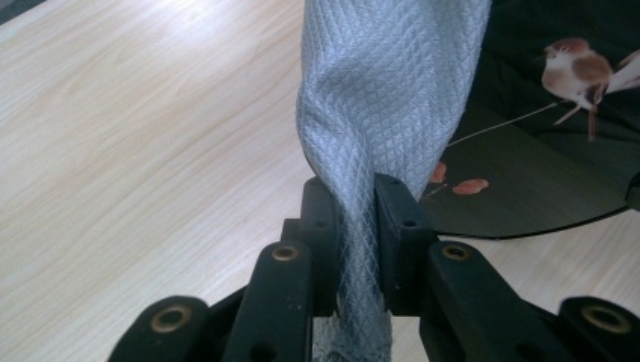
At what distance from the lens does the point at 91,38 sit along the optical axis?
31.1 cm

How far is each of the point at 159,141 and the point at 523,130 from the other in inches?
10.38

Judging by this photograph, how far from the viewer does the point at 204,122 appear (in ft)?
0.93

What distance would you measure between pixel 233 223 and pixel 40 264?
0.14 metres

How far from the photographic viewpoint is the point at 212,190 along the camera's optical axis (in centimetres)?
26.5

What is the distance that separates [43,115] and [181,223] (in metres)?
0.16

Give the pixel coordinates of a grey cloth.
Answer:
[378, 113]

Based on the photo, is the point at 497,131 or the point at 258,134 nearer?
the point at 497,131

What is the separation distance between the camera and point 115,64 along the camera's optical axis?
0.990ft

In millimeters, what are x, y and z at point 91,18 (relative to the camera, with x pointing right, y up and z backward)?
(-224, 159, -318)

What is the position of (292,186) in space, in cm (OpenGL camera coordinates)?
(-2.3, -0.4, -26.8)

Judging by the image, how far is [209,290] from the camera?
0.24m

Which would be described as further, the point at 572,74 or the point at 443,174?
the point at 443,174

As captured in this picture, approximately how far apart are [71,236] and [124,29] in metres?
0.20

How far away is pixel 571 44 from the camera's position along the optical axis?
0.11 metres

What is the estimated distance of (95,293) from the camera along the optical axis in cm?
23.8

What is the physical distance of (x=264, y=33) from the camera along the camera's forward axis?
318 mm

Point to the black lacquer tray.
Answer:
(544, 181)

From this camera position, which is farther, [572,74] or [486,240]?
[486,240]
